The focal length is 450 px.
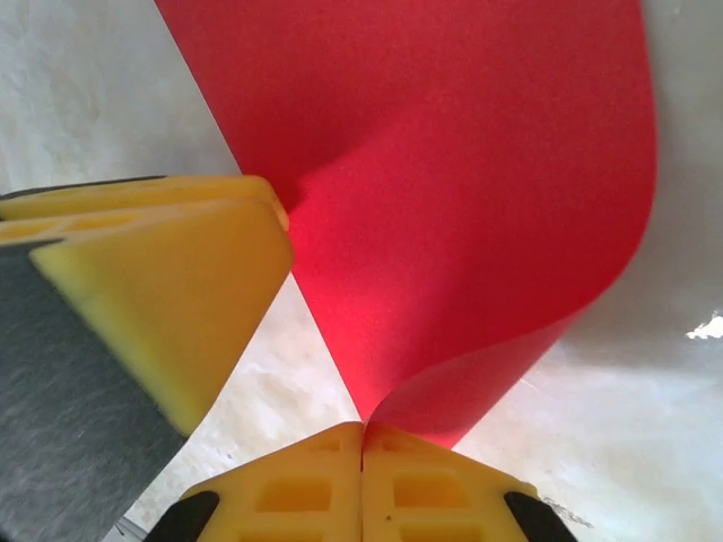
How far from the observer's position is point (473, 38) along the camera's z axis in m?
0.077

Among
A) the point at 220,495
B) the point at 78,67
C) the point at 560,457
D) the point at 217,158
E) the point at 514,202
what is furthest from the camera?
the point at 78,67

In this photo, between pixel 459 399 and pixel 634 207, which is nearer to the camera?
pixel 634 207

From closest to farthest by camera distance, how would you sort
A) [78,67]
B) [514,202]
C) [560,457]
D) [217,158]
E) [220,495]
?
[220,495] < [514,202] < [560,457] < [217,158] < [78,67]

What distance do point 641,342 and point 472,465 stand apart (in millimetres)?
42

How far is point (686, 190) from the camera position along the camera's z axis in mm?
69

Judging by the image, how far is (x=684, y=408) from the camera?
0.276 ft

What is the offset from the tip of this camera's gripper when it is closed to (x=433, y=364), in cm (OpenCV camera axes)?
(1.8, -1.2, 2.4)

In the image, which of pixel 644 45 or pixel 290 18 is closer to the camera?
pixel 644 45

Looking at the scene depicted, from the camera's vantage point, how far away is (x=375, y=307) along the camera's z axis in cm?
12.0

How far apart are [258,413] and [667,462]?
0.150m

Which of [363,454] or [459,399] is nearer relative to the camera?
[363,454]

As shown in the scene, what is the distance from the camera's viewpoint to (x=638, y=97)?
2.64 inches

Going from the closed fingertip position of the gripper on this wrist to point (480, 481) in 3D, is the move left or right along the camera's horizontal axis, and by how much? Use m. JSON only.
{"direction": "right", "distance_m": 0.017}

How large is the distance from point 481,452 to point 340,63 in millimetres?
104

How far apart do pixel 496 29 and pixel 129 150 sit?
0.136 metres

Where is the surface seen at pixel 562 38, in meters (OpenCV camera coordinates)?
(0.032, -0.037, 0.069)

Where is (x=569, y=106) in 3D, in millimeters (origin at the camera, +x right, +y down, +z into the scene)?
(34, -28, 73)

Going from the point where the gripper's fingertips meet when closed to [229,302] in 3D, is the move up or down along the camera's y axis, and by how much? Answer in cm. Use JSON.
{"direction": "up", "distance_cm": 3.1}

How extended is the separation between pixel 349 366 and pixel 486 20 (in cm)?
9.9

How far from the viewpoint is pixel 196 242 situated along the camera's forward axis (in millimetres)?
74

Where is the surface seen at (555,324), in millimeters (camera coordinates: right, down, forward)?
(40, 10, 92)

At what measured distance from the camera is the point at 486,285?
97 millimetres

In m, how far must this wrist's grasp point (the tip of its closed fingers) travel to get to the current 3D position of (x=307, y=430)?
0.087

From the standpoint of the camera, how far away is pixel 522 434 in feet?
0.362

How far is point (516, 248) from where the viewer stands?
0.293 feet

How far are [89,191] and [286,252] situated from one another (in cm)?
5.0
